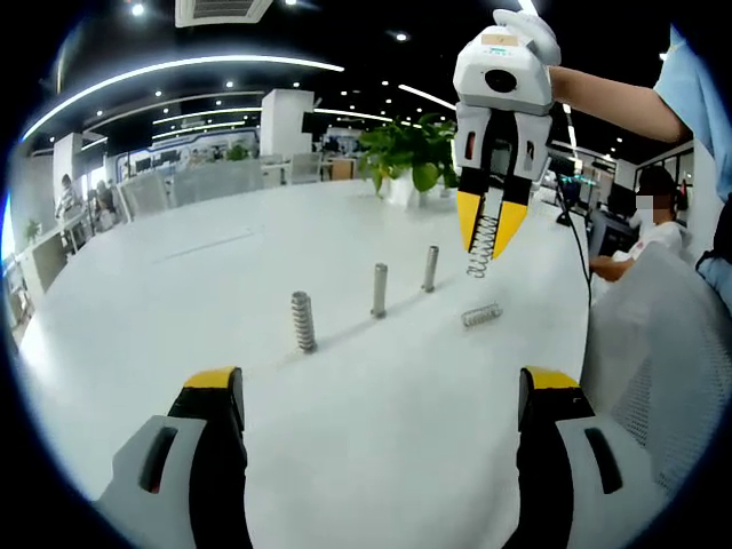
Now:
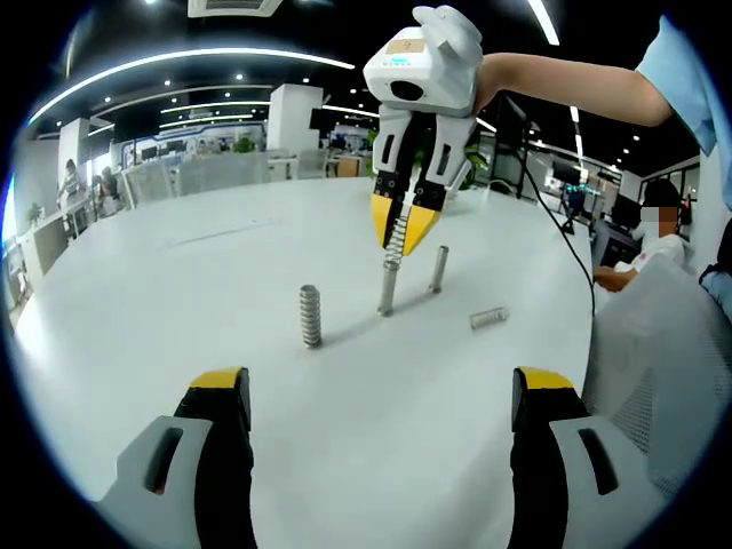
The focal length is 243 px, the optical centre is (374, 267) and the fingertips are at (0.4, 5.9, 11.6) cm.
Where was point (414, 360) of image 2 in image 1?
[407, 361]
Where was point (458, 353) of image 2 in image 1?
[452, 353]
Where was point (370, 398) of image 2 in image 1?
[363, 399]
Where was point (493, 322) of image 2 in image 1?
[487, 319]
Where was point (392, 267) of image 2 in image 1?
[382, 269]
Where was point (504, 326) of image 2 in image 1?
[498, 323]
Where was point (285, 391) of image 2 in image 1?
[280, 395]
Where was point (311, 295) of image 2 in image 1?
[303, 301]
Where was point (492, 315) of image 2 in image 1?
[485, 312]
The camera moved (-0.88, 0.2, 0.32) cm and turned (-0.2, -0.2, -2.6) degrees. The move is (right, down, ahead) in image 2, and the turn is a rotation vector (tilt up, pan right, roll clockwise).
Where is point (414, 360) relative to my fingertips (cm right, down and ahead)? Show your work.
Same point in image 1: (407, 361)
Lens distortion: too large to triangulate
Depth by eye ≈ 19.5 cm
Right of the camera ≈ 3.4 cm
Down from the camera ≈ 8.0 cm
From the fingertips = (right, down, depth) - fingertips = (3.4, 8.0, 19.5) - (0.4, 5.9, 11.6) = (3.0, 2.1, 7.9) cm
Between the fingers? no
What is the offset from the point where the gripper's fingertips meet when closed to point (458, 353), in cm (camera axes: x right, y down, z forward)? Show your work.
Same point in image 1: (452, 353)
Lens distortion: too large to triangulate
Depth by eye ≈ 20.4 cm
Right of the camera ≈ 7.7 cm
Down from the camera ≈ 8.0 cm
From the fingertips = (right, down, depth) - fingertips = (7.7, 8.0, 20.4) - (0.4, 5.9, 11.6) = (7.3, 2.1, 8.8) cm
Between the fingers? no
